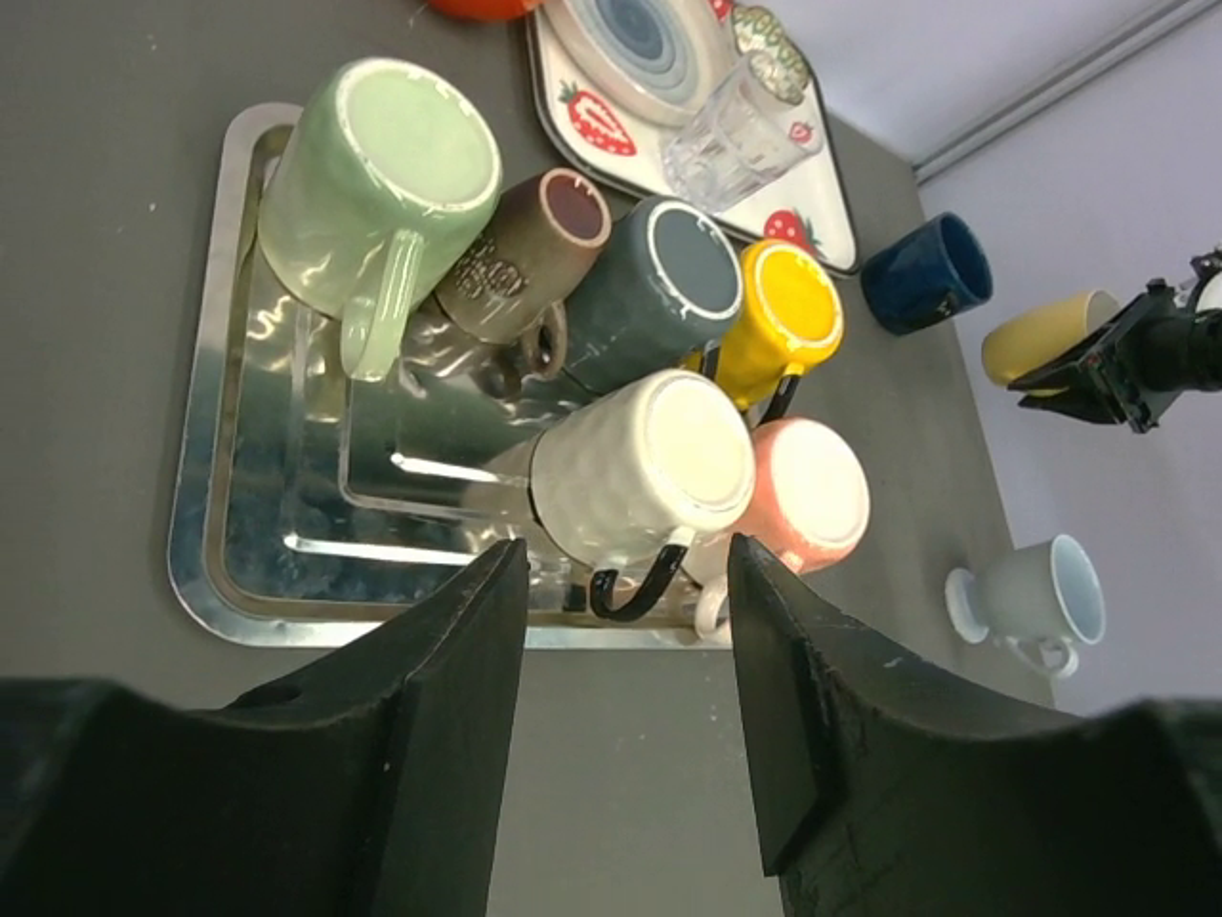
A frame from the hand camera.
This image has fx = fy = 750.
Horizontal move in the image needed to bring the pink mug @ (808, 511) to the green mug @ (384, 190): left.
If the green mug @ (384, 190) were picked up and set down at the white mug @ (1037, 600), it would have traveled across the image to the right.
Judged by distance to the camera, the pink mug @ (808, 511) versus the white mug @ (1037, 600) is closer.
